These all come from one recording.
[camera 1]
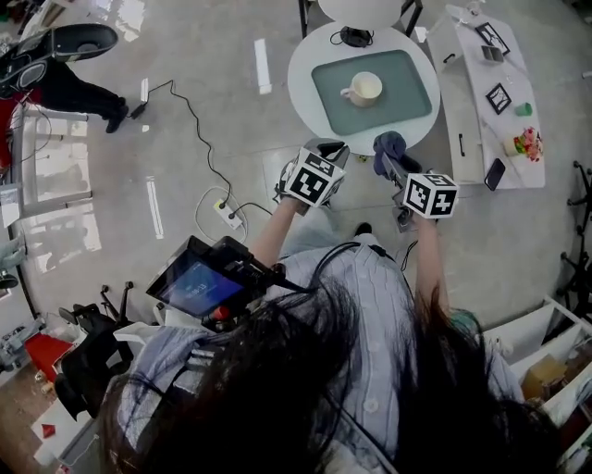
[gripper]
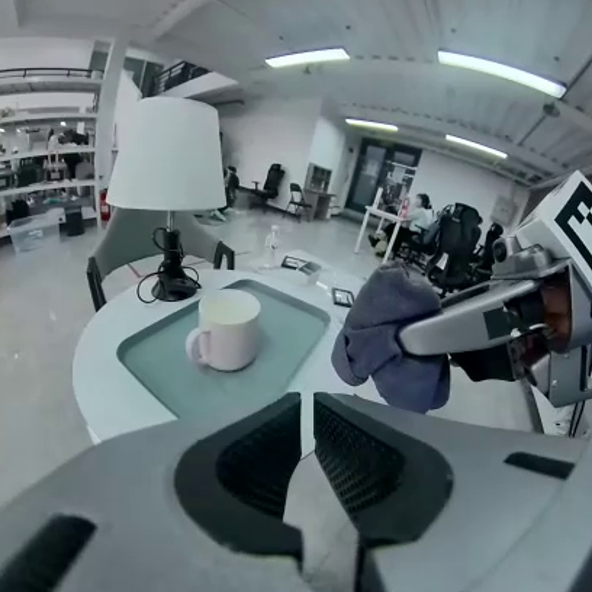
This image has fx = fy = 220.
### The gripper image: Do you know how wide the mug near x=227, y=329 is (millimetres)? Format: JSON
{"answer_mm": 82}

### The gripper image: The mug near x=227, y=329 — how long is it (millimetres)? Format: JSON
{"answer_mm": 118}

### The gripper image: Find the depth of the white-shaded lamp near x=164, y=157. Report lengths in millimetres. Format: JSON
{"answer_mm": 253}

